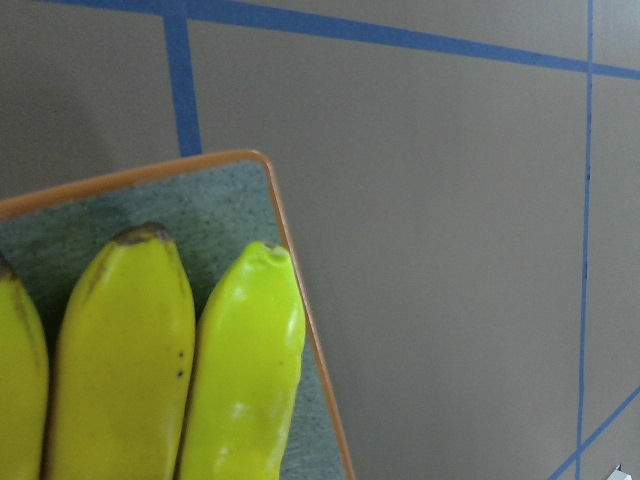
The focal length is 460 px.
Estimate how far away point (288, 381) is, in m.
0.139
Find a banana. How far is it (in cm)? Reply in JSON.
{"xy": [127, 330], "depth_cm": 11.7}
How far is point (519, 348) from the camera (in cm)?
40.0
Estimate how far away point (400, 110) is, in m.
0.277
